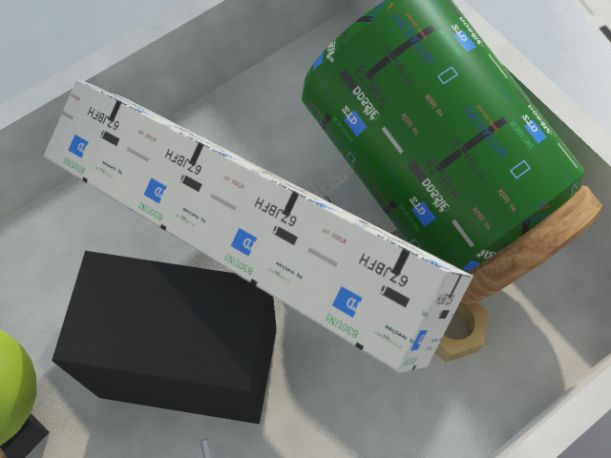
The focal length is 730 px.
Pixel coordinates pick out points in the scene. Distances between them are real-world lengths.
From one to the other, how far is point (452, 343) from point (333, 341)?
6.4 cm

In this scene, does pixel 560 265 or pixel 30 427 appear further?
pixel 560 265

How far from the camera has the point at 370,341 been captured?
27.6cm

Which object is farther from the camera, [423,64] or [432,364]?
[432,364]

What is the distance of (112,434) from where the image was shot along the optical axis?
38.3 centimetres

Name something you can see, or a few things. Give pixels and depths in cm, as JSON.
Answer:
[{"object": "jar", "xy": [449, 142], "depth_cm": 32.1}]

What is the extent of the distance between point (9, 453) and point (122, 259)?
0.383ft

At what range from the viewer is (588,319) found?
0.411 meters

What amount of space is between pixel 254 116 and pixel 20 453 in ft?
0.770

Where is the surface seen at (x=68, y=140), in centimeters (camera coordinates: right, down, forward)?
(-11.5, -4.3, 35.6)

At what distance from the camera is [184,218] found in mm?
320

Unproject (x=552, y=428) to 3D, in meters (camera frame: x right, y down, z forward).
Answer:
(0.106, 0.086, 0.315)

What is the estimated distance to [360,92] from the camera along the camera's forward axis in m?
0.332

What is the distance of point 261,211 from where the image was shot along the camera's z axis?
30.4 cm

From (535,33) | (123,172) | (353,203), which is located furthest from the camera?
(535,33)

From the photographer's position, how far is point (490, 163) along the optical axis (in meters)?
0.319

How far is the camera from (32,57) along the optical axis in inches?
19.04

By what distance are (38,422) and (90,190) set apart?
5.43 inches
